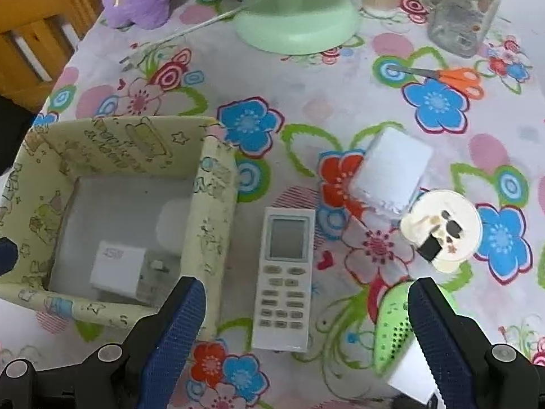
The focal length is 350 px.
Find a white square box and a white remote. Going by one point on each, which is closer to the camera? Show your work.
White square box: pixel (393, 168), depth: about 30.7 cm
White remote: pixel (284, 269), depth: about 27.6 cm
Depths: 27.6 < 30.7
Closer to the camera: white remote
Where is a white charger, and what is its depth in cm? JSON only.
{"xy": [115, 263], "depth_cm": 25.9}
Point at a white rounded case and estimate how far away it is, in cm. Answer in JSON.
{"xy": [172, 221], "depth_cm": 28.7}
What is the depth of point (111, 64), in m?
0.414
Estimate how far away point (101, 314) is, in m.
0.182
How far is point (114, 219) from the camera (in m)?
0.306
